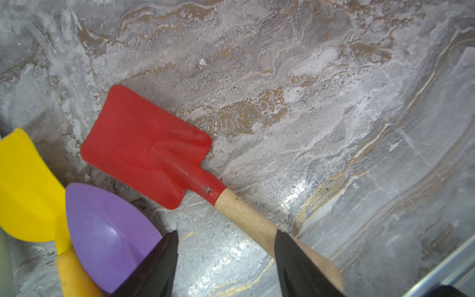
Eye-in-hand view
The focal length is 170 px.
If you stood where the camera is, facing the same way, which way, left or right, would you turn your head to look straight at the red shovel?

Left

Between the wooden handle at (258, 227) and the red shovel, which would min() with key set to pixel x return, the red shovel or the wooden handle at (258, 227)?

The red shovel

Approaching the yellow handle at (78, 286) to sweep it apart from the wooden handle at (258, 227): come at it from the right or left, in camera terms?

Right

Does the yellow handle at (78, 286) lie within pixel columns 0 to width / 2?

Yes

